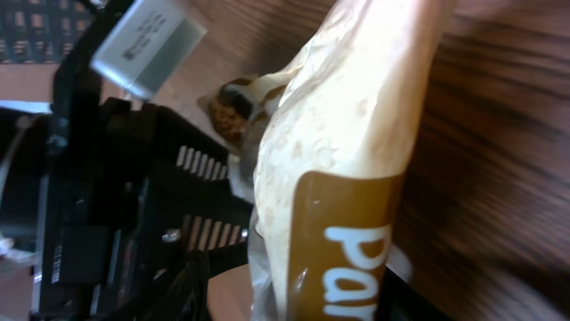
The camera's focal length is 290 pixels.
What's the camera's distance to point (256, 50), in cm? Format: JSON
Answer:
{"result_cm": 20.2}
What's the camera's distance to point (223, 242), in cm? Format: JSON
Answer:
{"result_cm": 13.3}
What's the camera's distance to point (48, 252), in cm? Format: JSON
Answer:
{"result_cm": 10.7}
